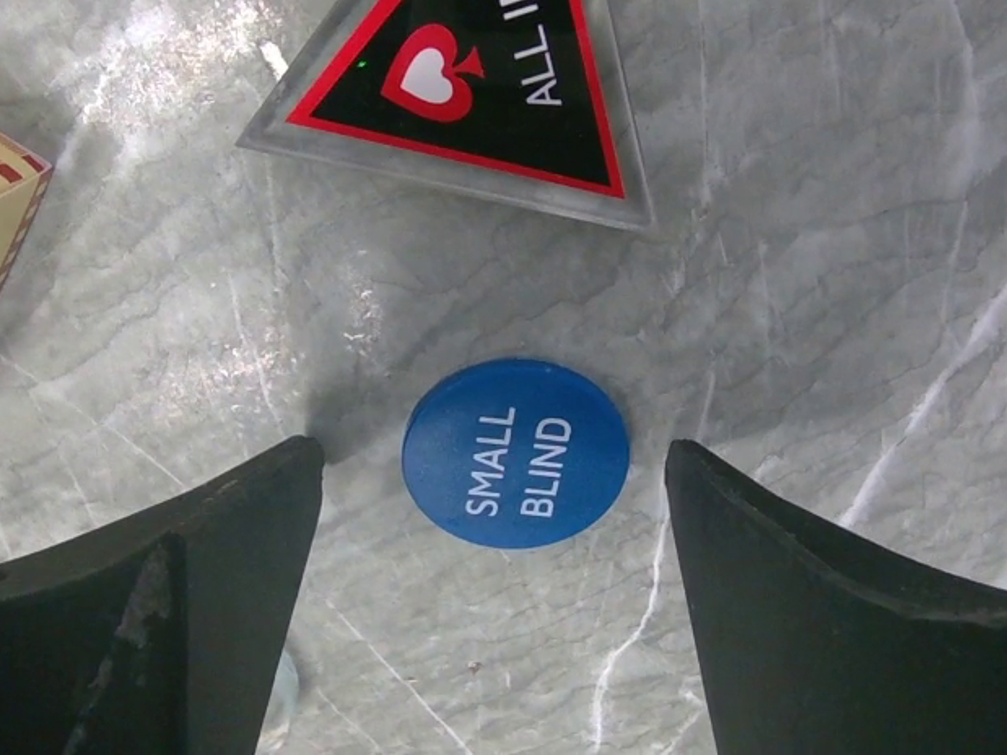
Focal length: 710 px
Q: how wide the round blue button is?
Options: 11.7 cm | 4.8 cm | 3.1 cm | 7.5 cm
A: 4.8 cm
